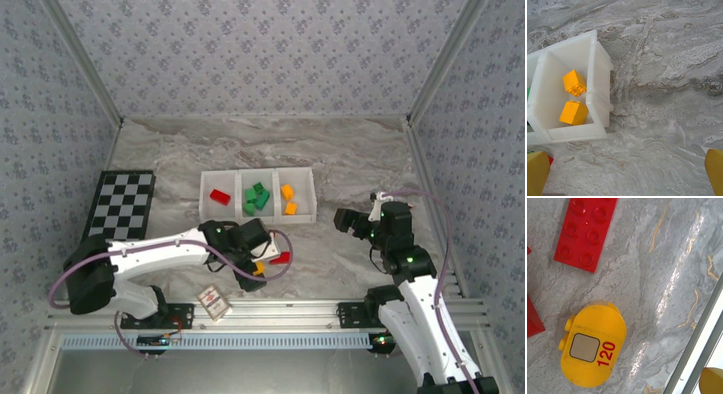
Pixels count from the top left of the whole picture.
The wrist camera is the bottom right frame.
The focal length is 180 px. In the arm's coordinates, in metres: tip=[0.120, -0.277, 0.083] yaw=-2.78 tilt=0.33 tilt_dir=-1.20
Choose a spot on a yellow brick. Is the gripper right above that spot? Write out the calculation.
Yellow brick: at (593, 350)
Going straight down, the gripper lands at: (607, 353)
Error right in the picture ≈ -0.010 m
Error up in the picture ≈ 0.003 m
Picture right, in the arm's axes = (cos(yaw), sin(yaw)) = (cos(-2.78), sin(-2.78)) = (-0.935, -0.354)
Picture up, in the arm's axes = (-sin(yaw), cos(yaw)) = (0.354, -0.935)
Move = error right × picture right + error up × picture up = -0.010 × (-0.935, -0.354) + 0.003 × (0.354, -0.935) = (0.010, 0.001) m
Target = tip + move = (0.120, -0.277) + (0.010, 0.001) = (0.130, -0.276) m
Length of the move = √(0.010² + 0.001²) = 0.010 m
Lined up (within 0.02 m)? 0.010 < 0.02, so yes
